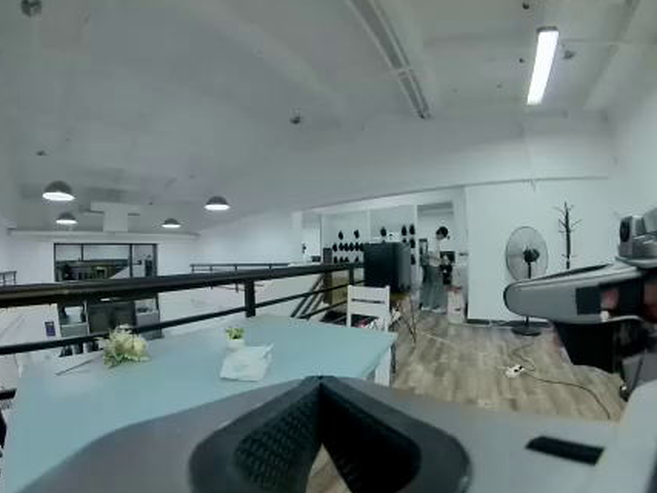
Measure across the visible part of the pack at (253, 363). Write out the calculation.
True size: about 12.9 cm
Edge pixels: (223, 363), (270, 363)
Apparent size = 270 - 223 = 47 px
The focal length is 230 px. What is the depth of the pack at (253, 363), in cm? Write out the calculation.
Distance from the camera = focal length * true size / apparent size = 230 * 12.9 / 47 = 63.1 cm
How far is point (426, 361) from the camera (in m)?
2.199
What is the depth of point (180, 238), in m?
6.191
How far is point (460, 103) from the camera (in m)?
2.880
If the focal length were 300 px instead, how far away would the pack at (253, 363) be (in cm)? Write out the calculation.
Distance from the camera = focal length * true size / apparent size = 300 * 12.9 / 47 = 82.3 cm
